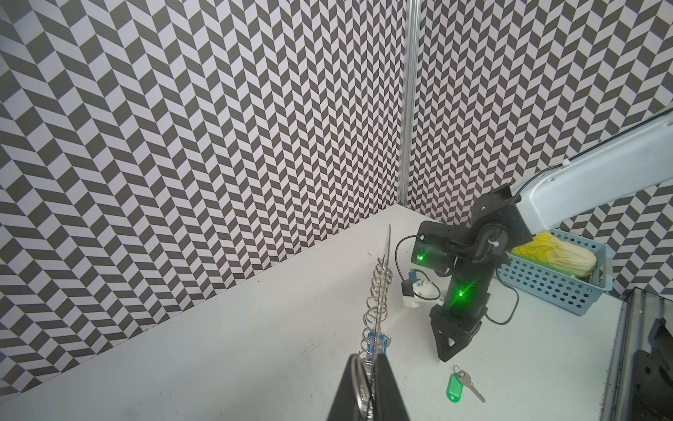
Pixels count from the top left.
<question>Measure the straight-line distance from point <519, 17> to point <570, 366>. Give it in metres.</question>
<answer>approx 0.685 metres</answer>
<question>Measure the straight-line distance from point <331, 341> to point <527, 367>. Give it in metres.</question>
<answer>approx 0.361 metres</answer>
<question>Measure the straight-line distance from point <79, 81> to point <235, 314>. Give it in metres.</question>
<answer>approx 0.440 metres</answer>
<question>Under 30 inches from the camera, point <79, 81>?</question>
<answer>yes</answer>
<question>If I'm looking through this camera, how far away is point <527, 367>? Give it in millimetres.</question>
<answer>The camera is 425 millimetres from point <527, 367>.</answer>
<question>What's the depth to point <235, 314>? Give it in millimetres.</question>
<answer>Estimated at 530 millimetres.</answer>
